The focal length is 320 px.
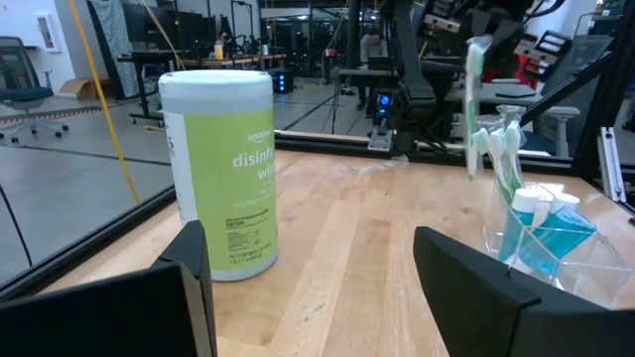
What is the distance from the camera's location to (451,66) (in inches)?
45.22

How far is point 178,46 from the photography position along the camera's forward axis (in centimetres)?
469.2

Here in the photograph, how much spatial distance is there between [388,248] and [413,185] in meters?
0.227

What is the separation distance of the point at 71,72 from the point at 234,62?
2.779m

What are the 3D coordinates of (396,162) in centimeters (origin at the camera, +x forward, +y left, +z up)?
(74.2, -17.6, 4.5)

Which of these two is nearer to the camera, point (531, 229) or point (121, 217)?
point (531, 229)

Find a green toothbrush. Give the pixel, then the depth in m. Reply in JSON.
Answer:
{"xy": [471, 110], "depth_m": 0.374}

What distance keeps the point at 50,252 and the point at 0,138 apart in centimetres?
304.7

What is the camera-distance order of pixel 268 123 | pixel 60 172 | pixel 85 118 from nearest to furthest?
pixel 268 123, pixel 60 172, pixel 85 118

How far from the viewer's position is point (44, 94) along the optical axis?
427.8 cm

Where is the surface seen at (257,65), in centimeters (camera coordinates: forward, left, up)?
(514.7, 100.6, 186.0)

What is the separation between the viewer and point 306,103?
491.9 cm

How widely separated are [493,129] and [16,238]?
8.998 feet

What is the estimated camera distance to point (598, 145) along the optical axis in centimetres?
62.3

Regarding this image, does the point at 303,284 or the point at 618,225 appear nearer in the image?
the point at 303,284

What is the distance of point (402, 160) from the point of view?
0.742 m

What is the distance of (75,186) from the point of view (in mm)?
2768

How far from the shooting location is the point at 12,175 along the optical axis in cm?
297.9
